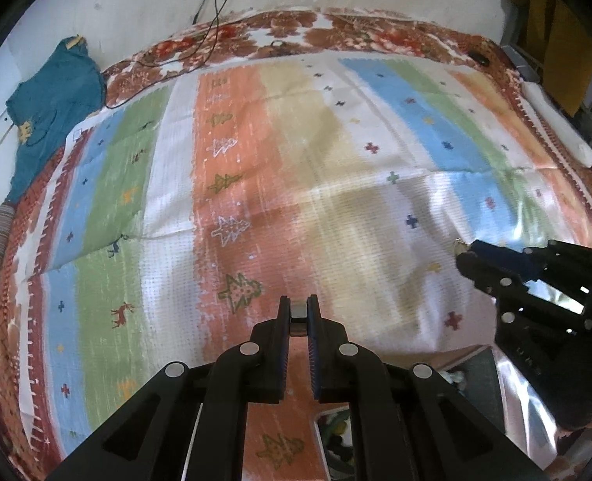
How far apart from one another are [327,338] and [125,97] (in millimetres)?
682

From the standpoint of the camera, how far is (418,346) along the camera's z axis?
184 mm

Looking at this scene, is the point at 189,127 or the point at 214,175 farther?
the point at 189,127

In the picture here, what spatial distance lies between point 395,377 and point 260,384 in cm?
4.5

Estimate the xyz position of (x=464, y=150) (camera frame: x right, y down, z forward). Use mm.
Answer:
(267, -145, 293)

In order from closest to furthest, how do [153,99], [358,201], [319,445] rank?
1. [319,445]
2. [358,201]
3. [153,99]

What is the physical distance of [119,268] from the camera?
215 millimetres

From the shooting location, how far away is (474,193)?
250 mm

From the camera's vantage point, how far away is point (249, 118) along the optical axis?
0.319m

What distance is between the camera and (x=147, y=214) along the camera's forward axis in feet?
0.808

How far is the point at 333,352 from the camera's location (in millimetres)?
78

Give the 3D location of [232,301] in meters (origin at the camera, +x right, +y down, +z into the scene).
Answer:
(-0.057, 0.055, 0.206)

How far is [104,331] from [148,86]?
1.828 feet

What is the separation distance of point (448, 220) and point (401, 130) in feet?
0.511

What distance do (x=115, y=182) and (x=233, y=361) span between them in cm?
34.9

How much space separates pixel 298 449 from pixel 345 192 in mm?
256

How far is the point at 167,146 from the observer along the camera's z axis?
29.9 centimetres

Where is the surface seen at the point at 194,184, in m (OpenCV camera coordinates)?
(-0.122, -0.068, 0.266)

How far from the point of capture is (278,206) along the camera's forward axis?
9.80 inches

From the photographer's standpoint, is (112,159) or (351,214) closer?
(351,214)

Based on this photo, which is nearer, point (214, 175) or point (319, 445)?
point (319, 445)

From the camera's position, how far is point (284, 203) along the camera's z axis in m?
0.251

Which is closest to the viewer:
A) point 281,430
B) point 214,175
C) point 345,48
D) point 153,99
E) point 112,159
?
point 281,430
